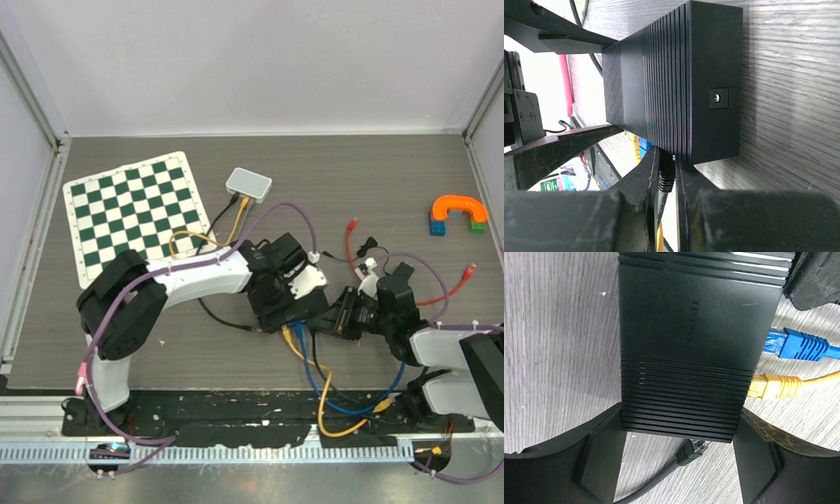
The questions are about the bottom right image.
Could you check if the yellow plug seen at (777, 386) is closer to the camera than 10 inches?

Yes.

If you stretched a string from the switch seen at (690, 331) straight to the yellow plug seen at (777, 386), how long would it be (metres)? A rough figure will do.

0.06 metres.

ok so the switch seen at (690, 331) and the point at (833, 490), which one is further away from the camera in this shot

The switch seen at (690, 331).

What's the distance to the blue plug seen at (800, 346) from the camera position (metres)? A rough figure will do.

0.11 metres.

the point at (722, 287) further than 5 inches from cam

No.

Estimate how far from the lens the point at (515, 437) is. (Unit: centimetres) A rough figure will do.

17 centimetres.

